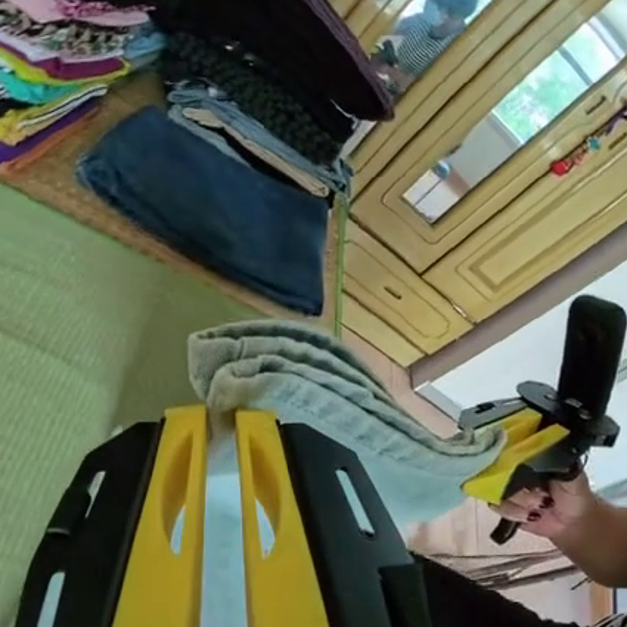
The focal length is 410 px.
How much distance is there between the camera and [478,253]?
1.51 metres

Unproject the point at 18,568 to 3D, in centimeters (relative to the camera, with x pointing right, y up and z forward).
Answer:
(-22.0, -18.3, 21.6)

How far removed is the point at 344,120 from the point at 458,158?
681 millimetres

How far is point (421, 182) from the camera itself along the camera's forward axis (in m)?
1.42

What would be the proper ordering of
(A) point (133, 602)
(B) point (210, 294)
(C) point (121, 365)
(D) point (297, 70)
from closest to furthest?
1. (A) point (133, 602)
2. (C) point (121, 365)
3. (B) point (210, 294)
4. (D) point (297, 70)

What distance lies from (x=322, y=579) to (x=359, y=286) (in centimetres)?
162.5

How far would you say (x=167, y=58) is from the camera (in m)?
0.81

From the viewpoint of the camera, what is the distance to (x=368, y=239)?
60.17 inches

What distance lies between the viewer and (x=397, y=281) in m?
1.65

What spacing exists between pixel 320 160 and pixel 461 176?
2.423 feet

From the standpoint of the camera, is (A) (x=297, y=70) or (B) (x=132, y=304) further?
(A) (x=297, y=70)

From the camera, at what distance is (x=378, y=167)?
1.36 meters

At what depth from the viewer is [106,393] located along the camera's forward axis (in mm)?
364

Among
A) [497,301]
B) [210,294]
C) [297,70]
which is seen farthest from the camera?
[497,301]

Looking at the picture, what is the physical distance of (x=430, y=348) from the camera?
187.2cm

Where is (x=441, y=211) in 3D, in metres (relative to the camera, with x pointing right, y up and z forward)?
(0.456, 0.370, 1.475)

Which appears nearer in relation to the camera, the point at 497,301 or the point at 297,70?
the point at 297,70

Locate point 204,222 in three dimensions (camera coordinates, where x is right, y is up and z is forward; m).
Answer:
(-0.152, 0.137, 0.595)

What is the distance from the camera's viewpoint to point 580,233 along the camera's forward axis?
4.651 ft

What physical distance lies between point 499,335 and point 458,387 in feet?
1.13

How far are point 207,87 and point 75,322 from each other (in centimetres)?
62.7

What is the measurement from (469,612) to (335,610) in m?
0.45

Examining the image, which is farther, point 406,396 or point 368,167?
point 406,396
